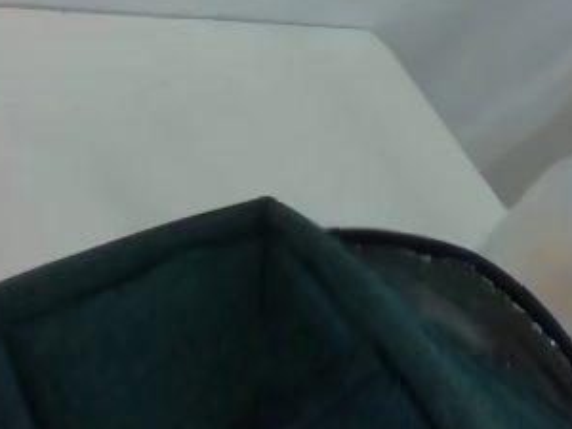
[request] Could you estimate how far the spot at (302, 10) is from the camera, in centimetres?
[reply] 78.6 cm.
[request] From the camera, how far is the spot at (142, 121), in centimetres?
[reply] 59.5 cm.
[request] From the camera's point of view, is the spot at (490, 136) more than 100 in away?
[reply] Nope.
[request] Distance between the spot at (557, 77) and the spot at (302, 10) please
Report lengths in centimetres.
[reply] 79.1 cm.
